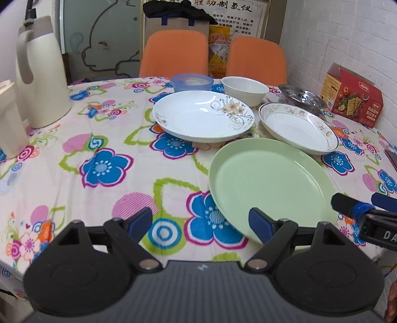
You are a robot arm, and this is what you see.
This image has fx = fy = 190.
### What distance separates the spot at pixel (x=302, y=35) from the camera, in mm? Return JSON.
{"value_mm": 862}

### What's the depth of the green plate seen at (x=270, y=183) in this frame, in mm? Return JSON.
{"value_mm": 239}

### Compare the depth of the spot at pixel (x=329, y=157) and the bench seen at (x=74, y=159); which is closer to the camera? Return JSON.
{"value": "bench seen at (x=74, y=159)"}

### Please compute the straight-line distance between the green plate seen at (x=270, y=183) and the spot at pixel (x=137, y=17). In mm, please. Return JSON.
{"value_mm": 1533}

### Can you tell if the spot at pixel (x=275, y=24) is more than 2000 mm away from the camera? Return JSON.
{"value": false}

### If I'm looking through this camera, how far away is the spot at pixel (x=152, y=168), in mm? Return JSON.
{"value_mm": 241}

### Tell me how far into the scene the spot at pixel (x=90, y=209) sits, measured from the camera. In mm, please. Return JSON.
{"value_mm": 182}

